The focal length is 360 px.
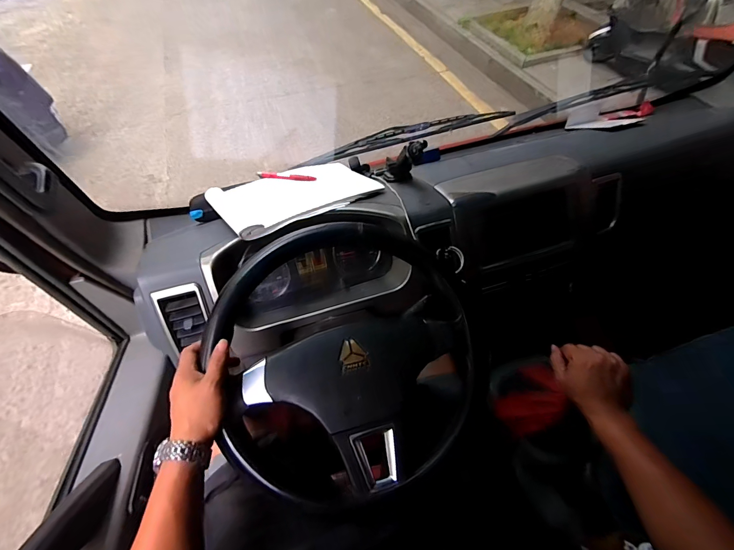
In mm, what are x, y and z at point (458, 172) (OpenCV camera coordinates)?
(222, -247, 859)

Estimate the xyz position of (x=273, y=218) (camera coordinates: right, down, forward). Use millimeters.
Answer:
(-171, -103, 648)

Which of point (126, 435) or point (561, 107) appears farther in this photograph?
point (561, 107)

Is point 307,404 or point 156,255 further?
point 156,255

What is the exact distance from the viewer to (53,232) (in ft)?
1.807

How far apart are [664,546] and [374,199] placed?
648 mm

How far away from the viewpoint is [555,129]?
3.477ft

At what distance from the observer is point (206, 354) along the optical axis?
19.27 inches

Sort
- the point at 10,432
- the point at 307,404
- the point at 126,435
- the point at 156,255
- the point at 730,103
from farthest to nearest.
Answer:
the point at 10,432, the point at 730,103, the point at 156,255, the point at 126,435, the point at 307,404

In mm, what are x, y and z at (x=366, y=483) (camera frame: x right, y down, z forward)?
(-1, 276, 471)

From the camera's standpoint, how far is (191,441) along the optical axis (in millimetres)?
422

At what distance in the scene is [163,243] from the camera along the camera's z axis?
2.292 feet

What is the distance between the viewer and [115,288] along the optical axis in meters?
0.653

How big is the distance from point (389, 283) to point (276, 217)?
25.4 centimetres

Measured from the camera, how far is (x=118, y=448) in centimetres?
55.1

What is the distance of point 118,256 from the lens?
688mm

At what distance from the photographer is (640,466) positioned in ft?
1.544

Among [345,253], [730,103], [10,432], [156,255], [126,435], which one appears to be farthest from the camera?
[10,432]

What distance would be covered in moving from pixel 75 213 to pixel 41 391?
2.221m

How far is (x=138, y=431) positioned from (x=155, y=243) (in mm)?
349

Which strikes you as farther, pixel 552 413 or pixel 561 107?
pixel 561 107

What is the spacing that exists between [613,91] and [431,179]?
65.9cm

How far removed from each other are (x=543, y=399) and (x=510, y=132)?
0.793m
